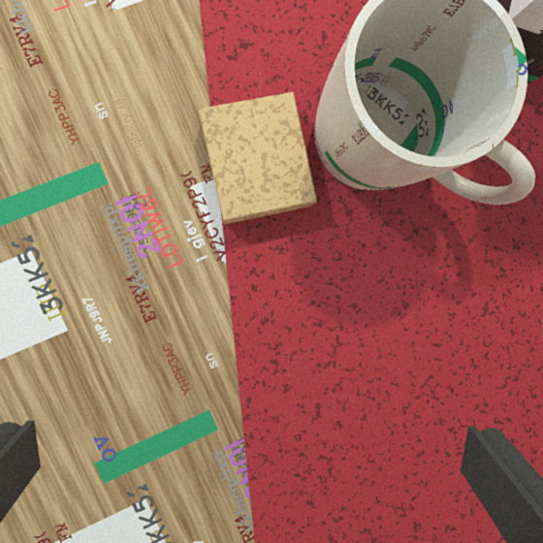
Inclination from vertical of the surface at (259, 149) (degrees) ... 90
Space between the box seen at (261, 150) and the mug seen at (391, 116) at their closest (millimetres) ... 9
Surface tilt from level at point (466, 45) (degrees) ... 89
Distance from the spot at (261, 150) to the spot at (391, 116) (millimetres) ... 93
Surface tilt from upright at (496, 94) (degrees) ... 0
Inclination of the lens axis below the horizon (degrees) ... 84
